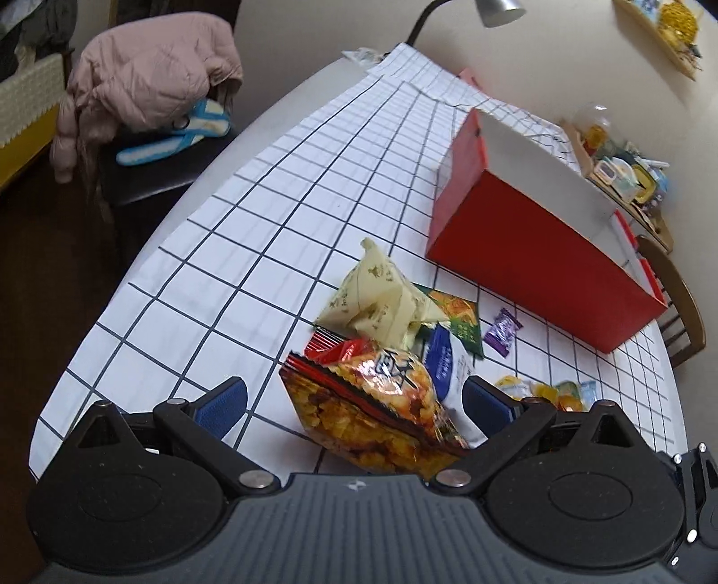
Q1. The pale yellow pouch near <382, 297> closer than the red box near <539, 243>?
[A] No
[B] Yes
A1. B

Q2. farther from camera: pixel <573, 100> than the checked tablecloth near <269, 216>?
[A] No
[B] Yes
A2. B

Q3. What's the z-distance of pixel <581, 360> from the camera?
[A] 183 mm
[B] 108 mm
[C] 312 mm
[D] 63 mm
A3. C

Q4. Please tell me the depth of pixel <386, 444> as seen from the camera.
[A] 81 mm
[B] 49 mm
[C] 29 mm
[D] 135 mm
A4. D

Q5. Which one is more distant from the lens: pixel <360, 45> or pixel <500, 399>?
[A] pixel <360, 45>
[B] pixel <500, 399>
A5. A

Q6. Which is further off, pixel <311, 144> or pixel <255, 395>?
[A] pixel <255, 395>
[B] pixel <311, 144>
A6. B

